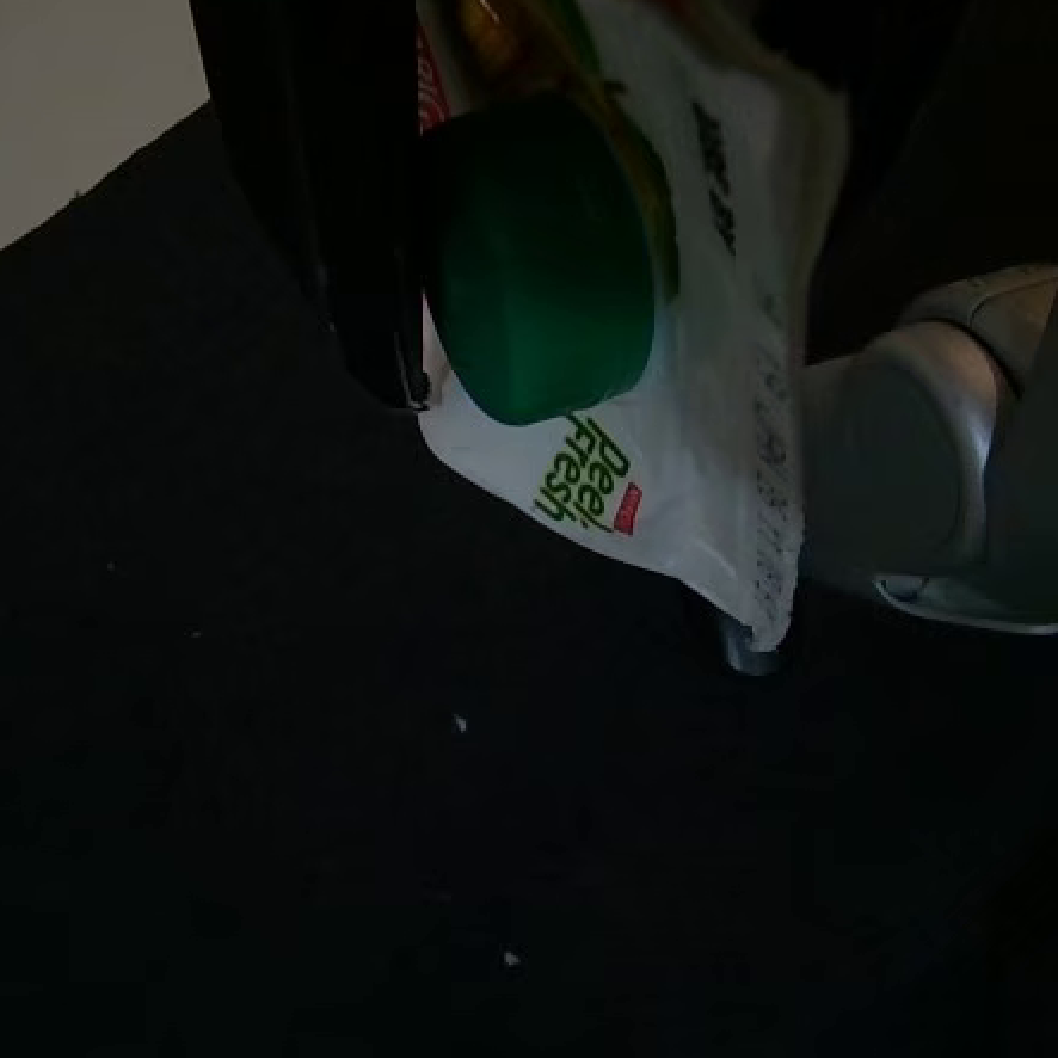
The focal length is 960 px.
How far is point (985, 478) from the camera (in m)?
0.281
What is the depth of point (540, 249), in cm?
7.7
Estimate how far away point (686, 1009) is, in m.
0.507
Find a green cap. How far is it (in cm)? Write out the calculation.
Position in the image: (538, 283)
Edges: (490, 110), (579, 408)
Size in the image = √((579 - 490)² + (408 - 110)²) = 311 px
Physical size ≈ 2.6 cm
Depth = focal length × physical size / size in the image = 960 × 2.6 / 311 = 8.0 cm
